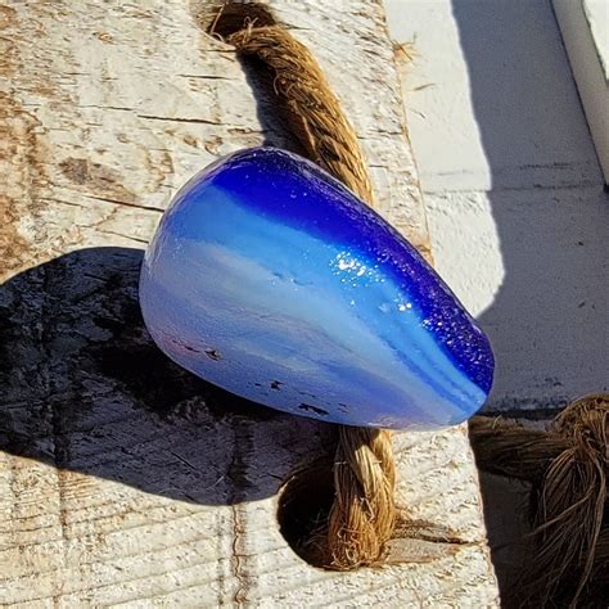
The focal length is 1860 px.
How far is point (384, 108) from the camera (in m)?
0.228
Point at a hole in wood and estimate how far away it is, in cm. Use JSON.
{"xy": [307, 510], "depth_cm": 20.9}
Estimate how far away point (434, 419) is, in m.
0.190
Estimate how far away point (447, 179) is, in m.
0.259
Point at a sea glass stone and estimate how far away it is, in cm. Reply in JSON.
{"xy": [307, 300], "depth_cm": 18.0}
